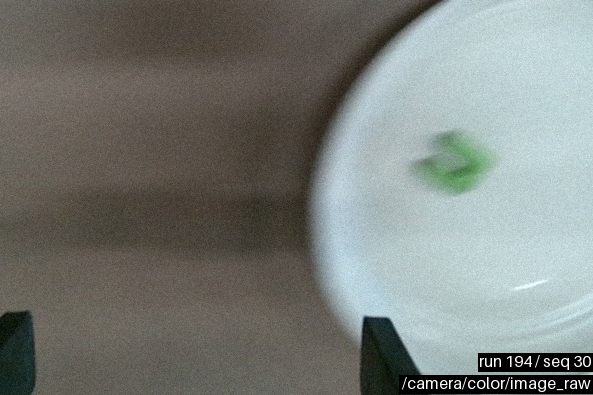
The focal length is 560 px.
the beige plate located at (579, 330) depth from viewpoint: 27 cm
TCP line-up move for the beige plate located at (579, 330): right: 18 cm; down: 5 cm
